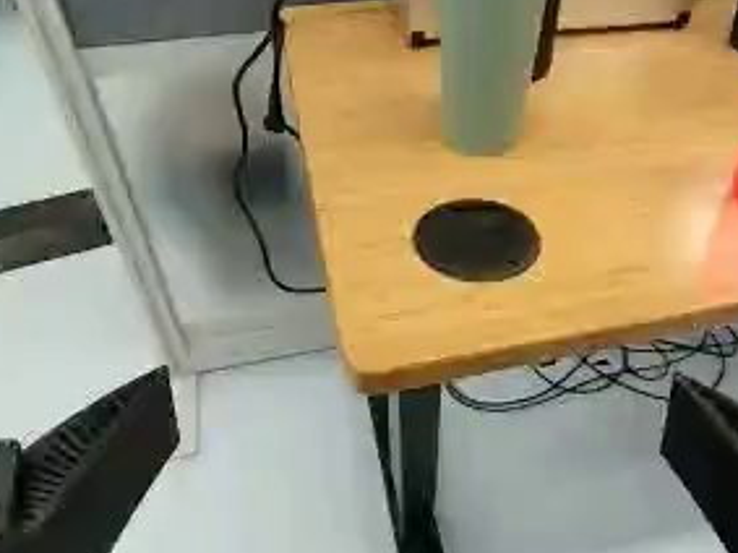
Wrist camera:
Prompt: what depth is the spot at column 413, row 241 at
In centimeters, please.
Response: 45.6

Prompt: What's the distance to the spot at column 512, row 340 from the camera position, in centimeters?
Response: 38.3

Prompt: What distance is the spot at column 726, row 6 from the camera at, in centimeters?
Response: 76.5

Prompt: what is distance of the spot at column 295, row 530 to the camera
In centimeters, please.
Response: 96.4

